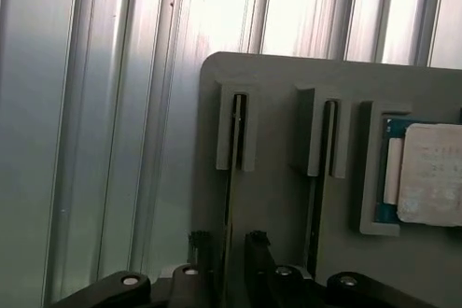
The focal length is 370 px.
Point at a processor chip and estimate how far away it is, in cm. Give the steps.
Location: (444, 173)
Edges: (437, 225), (448, 124)
Span in pixels = √((448 - 437)² + (225 - 124)²) = 102 px
Physical span ≈ 4.3 cm
Depth = focal length × physical span / span in pixels = 370 × 4.3 / 102 = 15.6 cm
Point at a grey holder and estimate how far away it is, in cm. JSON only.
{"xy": [273, 88], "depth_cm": 16.6}
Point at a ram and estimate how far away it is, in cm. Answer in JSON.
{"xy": [231, 187], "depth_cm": 15.1}
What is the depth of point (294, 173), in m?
0.167
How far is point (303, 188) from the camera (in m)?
0.167
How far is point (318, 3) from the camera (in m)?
0.170
